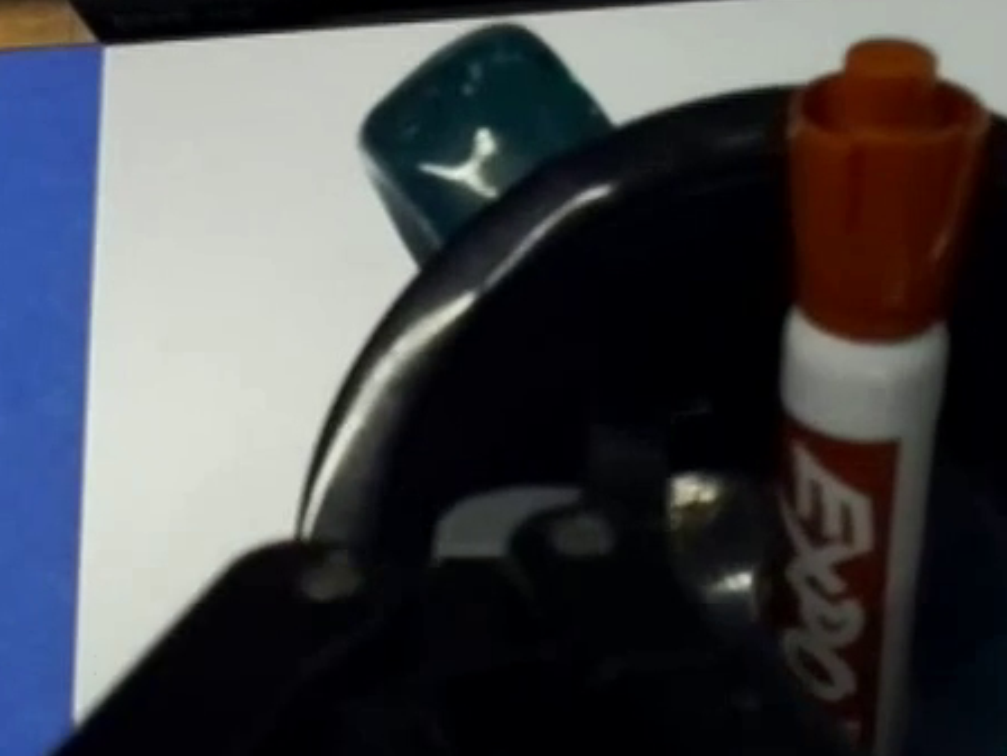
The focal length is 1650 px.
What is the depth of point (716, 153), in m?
0.17
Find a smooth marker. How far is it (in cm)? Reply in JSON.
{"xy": [887, 124], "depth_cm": 15.4}
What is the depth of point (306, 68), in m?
0.28
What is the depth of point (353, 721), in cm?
11.3
